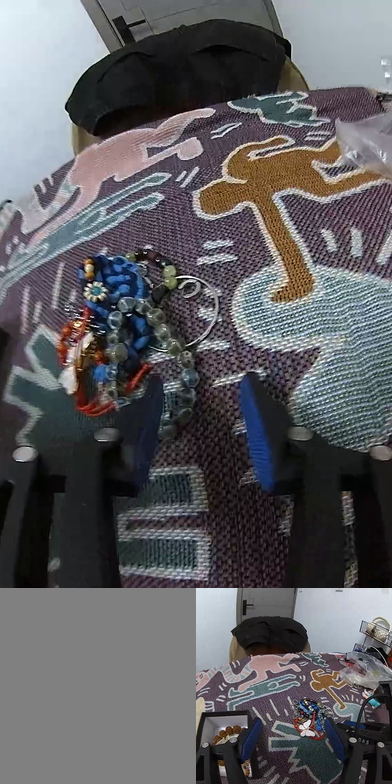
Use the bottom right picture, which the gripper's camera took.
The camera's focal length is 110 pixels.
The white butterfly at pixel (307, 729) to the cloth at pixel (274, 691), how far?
About 14.2 centimetres, straight-line.
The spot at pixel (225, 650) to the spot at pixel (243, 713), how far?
About 159.0 centimetres, straight-line.
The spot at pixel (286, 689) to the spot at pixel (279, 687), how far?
About 2.3 centimetres, straight-line.
